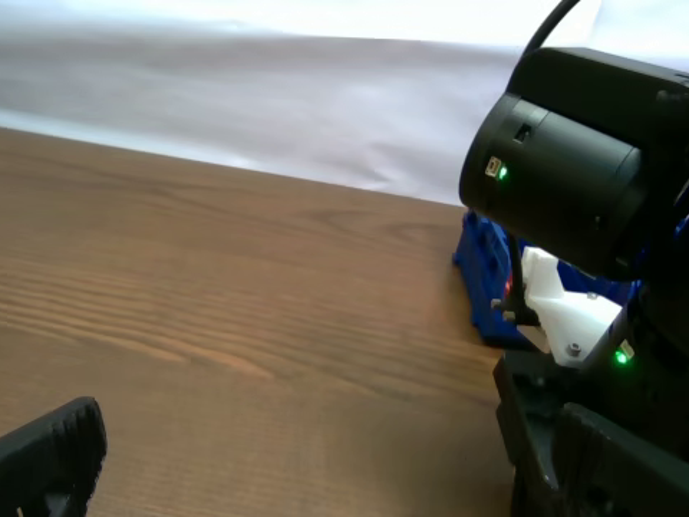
Tell me how far into the scene the spot at pixel 114,427 sits, measured from the camera.
A: 26.6 cm
B: 40.2 cm
C: 60.6 cm
Answer: A: 26.6 cm
Next: the spot at pixel 277,483 or the spot at pixel 683,43, which is closer to the camera?
A: the spot at pixel 683,43
B: the spot at pixel 277,483
Answer: B: the spot at pixel 277,483
From the camera, how far is the spot at pixel 563,329?
A: 22.7 cm
B: 15.9 cm
C: 32.5 cm
D: 46.4 cm
Answer: A: 22.7 cm
Is the spot at pixel 150,236 less than 70 cm out from the lens?
A: Yes
B: No
Answer: A: Yes
How far apart, point to point, are the spot at pixel 208,227 and the spot at pixel 78,480?
A: 14.3 cm
B: 40.7 cm
C: 24.1 cm
D: 68.8 cm
Answer: B: 40.7 cm
